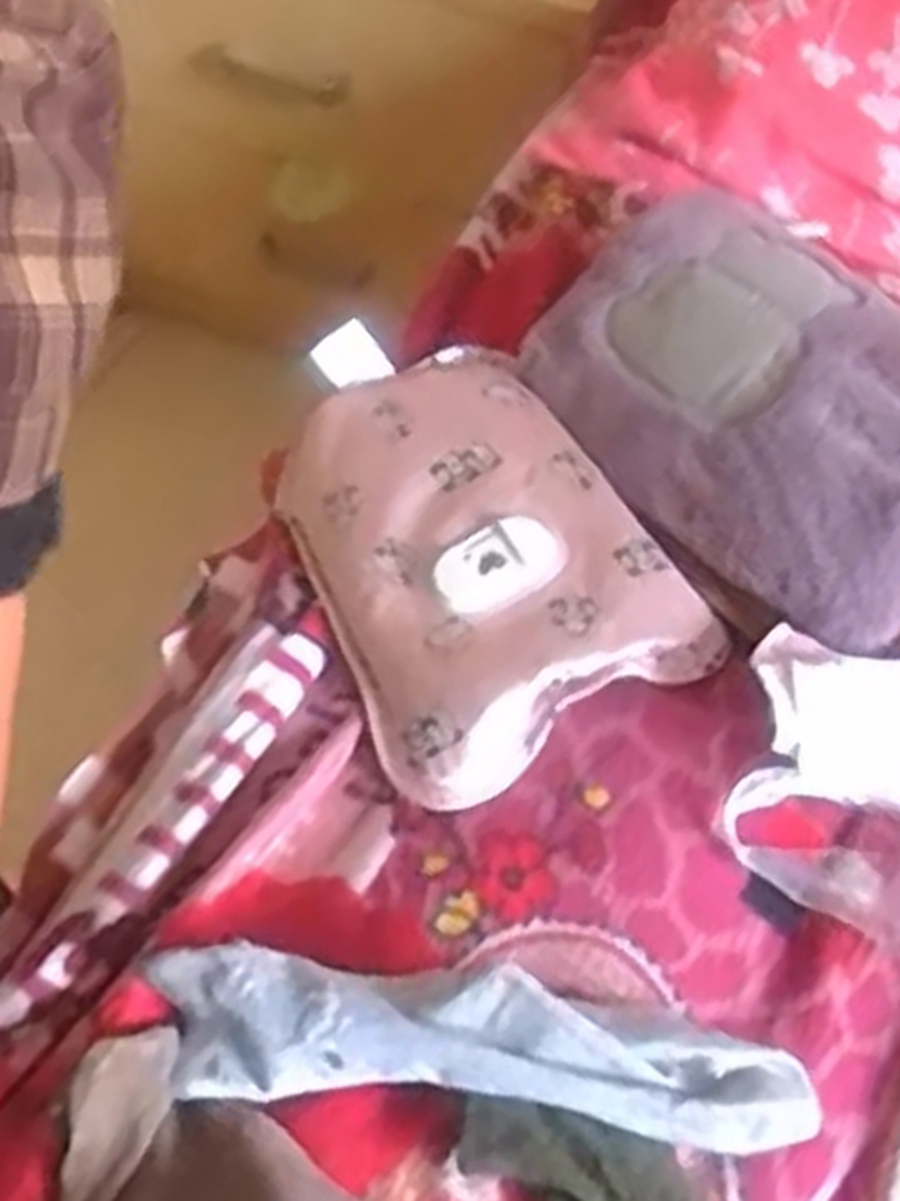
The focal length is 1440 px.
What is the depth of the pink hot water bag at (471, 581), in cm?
68.5
